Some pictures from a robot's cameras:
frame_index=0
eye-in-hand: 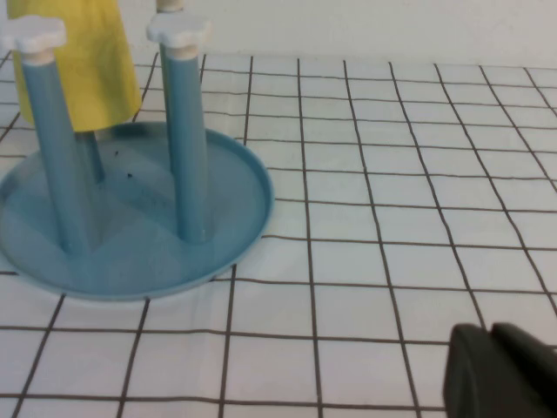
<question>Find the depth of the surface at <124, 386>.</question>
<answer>10.3 inches</answer>
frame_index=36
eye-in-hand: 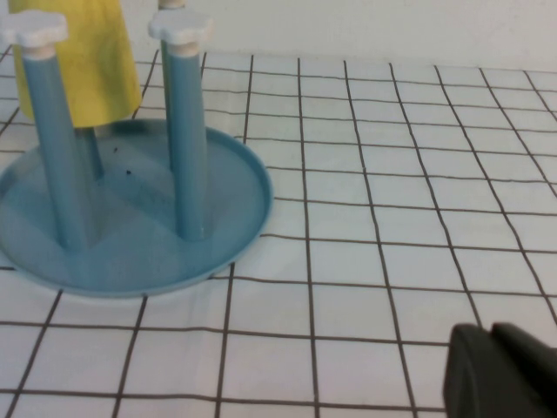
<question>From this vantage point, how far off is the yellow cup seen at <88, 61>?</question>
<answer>12.2 inches</answer>
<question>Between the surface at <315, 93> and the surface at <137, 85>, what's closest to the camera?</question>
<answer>the surface at <137, 85></answer>
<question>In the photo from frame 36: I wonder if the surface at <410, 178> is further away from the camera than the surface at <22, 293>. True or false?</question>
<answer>true</answer>
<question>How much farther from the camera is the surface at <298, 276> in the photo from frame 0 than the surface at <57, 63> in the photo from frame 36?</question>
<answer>2.4 inches</answer>
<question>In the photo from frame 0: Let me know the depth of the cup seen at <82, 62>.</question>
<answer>12.1 inches</answer>
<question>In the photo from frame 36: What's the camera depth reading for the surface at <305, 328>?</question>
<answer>11.5 inches</answer>
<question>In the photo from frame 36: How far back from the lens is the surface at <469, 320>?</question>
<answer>12.0 inches</answer>
